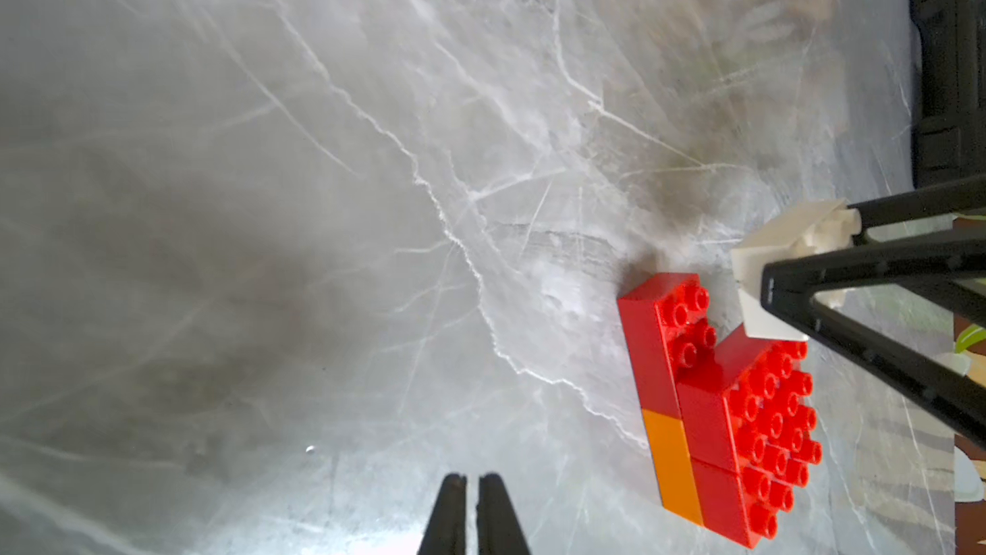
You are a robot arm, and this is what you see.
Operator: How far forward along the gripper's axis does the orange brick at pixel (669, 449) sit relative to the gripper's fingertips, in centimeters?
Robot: Looks like 7.5 centimeters.
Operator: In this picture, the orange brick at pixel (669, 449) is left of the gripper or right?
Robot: Right for the orange brick at pixel (669, 449).
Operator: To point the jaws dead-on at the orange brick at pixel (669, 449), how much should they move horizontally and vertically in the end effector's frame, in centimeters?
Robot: It's 8.6 centimeters to the right and 7.3 centimeters down.
